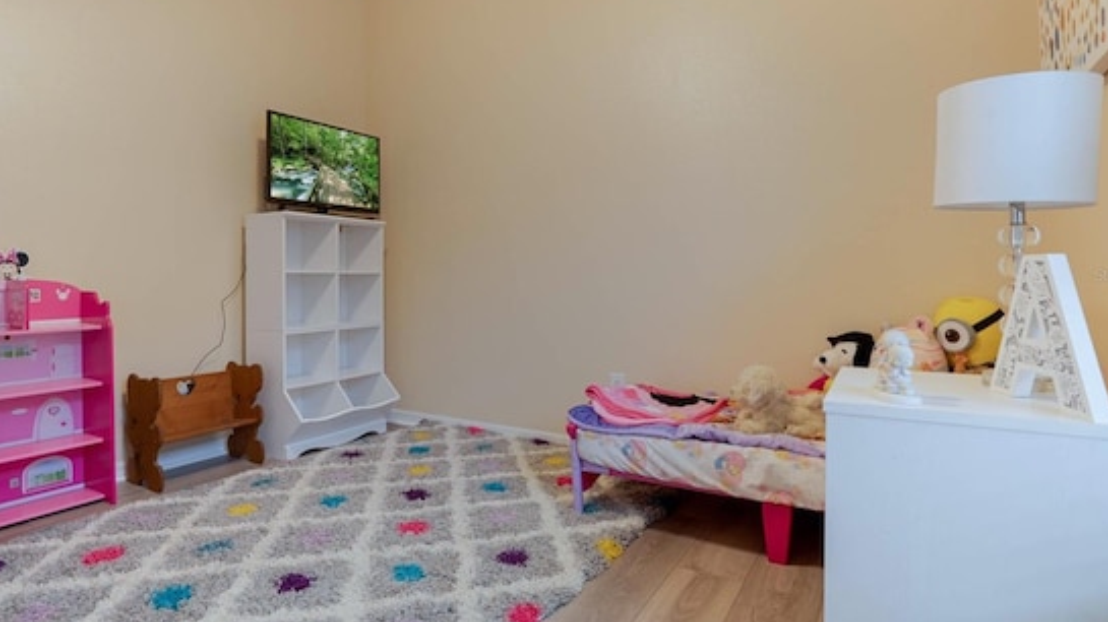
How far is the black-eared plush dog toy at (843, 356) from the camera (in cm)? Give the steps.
Opposite edges: (812, 384), (873, 350)
Physical size ≈ 26.1 cm
Size in pixels = √((873 - 812)² + (384 - 350)²) = 70 px
Focal length ≈ 590 px
Depth = focal length × physical size / size in pixels = 590 × 26.1 / 70 = 220.0 cm
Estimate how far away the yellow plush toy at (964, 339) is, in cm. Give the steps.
Opposite edges: (968, 297), (968, 370)
Physical size ≈ 24.2 cm
Size in pixels = 370 - 297 = 73 px
Depth = focal length × physical size / size in pixels = 590 × 24.2 / 73 = 195.6 cm
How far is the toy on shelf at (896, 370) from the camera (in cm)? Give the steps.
Opposite edges: (894, 328), (903, 403)
Physical size ≈ 15.3 cm
Size in pixels = √((903 - 894)² + (403 - 328)²) = 76 px
Depth = focal length × physical size / size in pixels = 590 × 15.3 / 76 = 118.8 cm
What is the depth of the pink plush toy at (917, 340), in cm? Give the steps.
Opposite edges: (874, 353), (945, 353)
Physical size ≈ 23.1 cm
Size in pixels = 945 - 874 = 71 px
Depth = focal length × physical size / size in pixels = 590 × 23.1 / 71 = 192.0 cm
